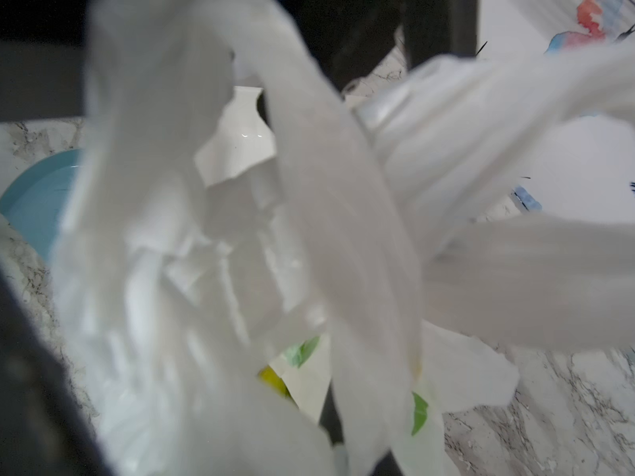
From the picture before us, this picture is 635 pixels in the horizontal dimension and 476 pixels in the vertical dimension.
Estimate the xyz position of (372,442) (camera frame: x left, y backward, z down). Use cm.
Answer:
(-1.4, -6.3, 4.6)

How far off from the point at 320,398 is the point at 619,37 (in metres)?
0.53

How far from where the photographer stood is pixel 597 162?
0.35 metres

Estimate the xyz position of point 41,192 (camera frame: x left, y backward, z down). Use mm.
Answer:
(329, -353, -51)

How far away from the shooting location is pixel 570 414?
32.1 cm

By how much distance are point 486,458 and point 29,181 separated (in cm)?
62.3

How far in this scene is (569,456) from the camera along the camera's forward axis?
0.992 feet

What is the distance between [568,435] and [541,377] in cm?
6.5

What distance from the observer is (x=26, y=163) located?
36.9 cm

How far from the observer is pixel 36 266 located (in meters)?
0.33

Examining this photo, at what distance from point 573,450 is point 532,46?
529mm

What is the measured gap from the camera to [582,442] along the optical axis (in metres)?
0.31

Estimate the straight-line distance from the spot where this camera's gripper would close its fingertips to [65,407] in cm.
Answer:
8.1

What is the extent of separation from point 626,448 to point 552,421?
0.11 m

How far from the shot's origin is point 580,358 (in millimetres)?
350

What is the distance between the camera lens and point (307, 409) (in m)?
0.25

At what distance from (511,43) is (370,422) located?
0.57 m

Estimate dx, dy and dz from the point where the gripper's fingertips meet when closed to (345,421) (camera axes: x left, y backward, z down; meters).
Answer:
(0.004, 0.038, -0.014)

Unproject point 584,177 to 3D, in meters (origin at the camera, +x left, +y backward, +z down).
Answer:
(-0.412, -0.372, -0.087)

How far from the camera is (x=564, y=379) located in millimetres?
337

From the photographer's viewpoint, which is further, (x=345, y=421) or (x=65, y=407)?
(x=345, y=421)
